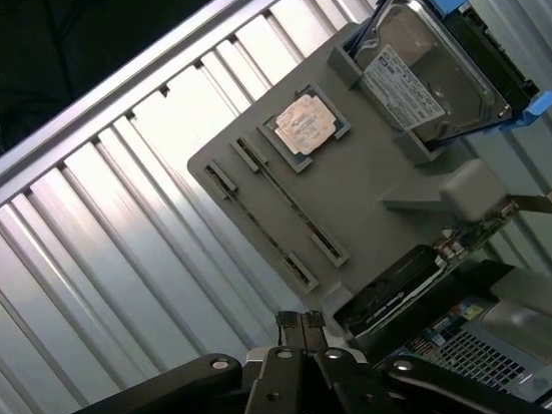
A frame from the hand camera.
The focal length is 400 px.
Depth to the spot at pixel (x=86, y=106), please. 36.3 cm
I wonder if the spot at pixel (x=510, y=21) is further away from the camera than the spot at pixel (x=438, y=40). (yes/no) Yes
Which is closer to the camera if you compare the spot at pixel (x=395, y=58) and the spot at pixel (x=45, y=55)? The spot at pixel (x=395, y=58)
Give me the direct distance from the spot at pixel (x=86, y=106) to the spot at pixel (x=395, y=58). 27.4 cm
